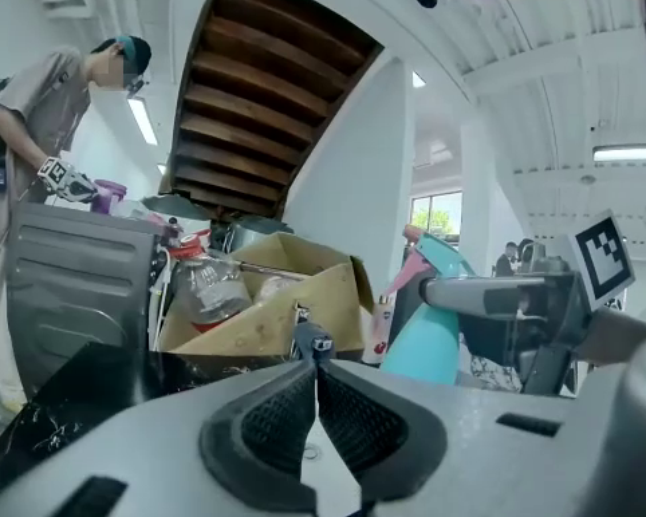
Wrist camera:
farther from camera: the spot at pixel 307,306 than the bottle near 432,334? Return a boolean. true
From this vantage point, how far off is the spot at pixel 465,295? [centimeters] Somewhere near 14.2 cm.
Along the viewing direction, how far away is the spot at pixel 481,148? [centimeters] It's roughly 136.3 cm from the lens.
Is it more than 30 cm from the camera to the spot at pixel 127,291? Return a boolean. true
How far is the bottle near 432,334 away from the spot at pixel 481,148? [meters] 2.000 m
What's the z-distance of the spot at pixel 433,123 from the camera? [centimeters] I'd estimate 166.6 cm.
